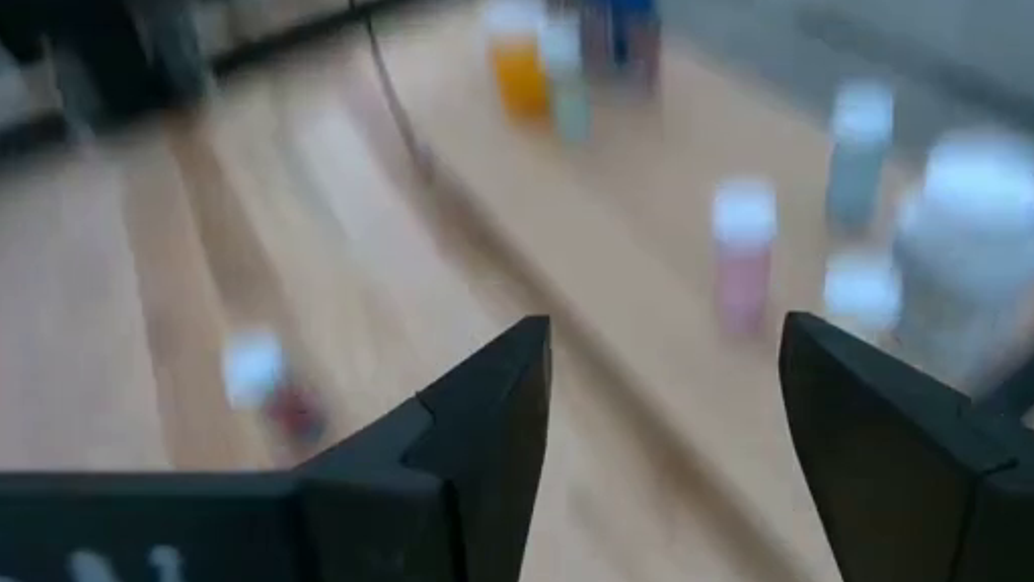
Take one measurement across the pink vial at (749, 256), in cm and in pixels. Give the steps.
Real size: about 2.2 cm
Edges: (716, 256), (771, 256)
Size in the image = 771 - 716 = 55 px
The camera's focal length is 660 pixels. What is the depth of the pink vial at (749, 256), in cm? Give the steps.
Distance = focal length * real size / size in the image = 660 * 2.2 / 55 = 26.4 cm
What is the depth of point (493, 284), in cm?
39.8
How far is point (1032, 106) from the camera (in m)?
1.801
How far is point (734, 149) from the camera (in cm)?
39.3
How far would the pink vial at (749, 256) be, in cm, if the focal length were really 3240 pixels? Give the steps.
Distance = focal length * real size / size in the image = 3240 * 2.2 / 55 = 129.6 cm
